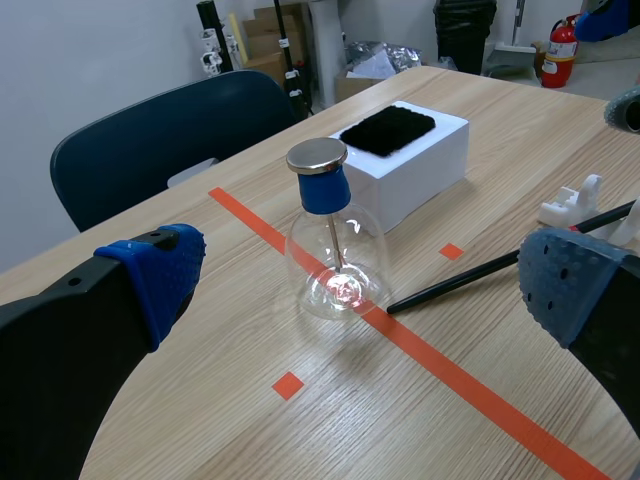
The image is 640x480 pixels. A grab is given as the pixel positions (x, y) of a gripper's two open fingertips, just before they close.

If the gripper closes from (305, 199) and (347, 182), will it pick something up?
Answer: No

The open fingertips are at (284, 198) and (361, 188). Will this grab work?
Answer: Yes

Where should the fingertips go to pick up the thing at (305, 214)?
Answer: [[288, 206], [363, 175]]

